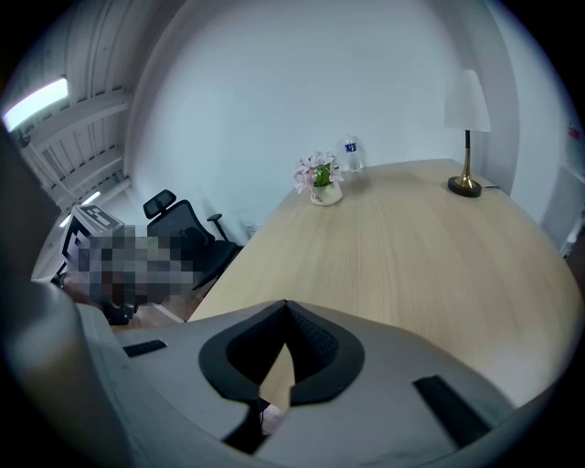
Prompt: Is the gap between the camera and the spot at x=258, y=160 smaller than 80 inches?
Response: yes

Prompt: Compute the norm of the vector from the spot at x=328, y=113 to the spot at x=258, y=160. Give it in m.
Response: My estimate is 0.588 metres.

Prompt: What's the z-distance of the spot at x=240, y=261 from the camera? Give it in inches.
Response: Roughly 16.8 inches.

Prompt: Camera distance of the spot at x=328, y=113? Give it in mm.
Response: About 619 millimetres.

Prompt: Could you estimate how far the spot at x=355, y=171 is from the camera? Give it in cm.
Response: Depth: 73.0 centimetres.

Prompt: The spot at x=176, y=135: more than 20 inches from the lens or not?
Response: yes

